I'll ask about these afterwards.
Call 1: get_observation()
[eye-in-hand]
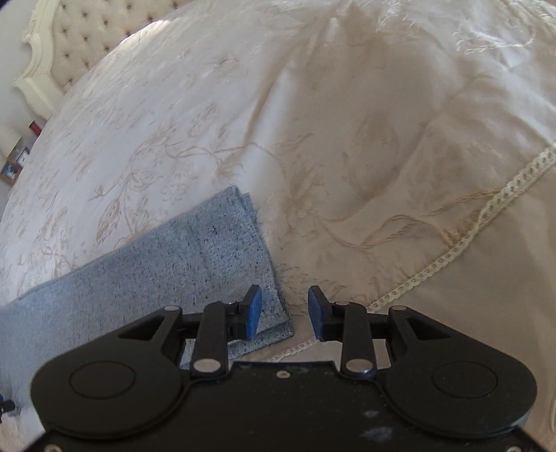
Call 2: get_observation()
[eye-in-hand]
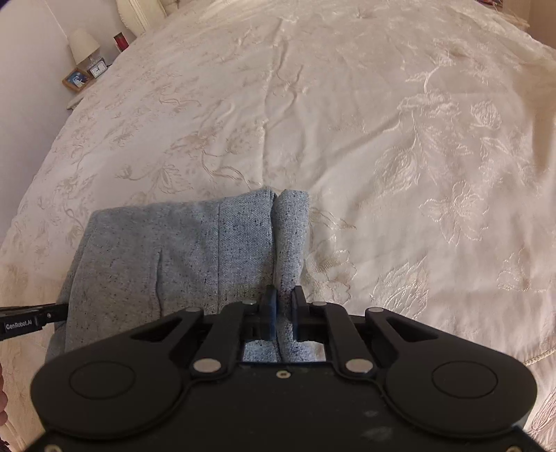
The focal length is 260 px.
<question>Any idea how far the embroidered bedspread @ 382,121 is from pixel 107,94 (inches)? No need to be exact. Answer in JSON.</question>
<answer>{"value_in": 35}</answer>
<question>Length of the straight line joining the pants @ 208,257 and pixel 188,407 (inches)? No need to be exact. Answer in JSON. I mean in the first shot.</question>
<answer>{"value_in": 7}</answer>
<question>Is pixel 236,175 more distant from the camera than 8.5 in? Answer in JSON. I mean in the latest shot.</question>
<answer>{"value": true}</answer>
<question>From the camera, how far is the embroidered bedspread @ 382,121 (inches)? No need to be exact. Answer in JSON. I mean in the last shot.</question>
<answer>{"value_in": 11}</answer>
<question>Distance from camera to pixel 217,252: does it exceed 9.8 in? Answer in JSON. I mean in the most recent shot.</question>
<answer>{"value": false}</answer>
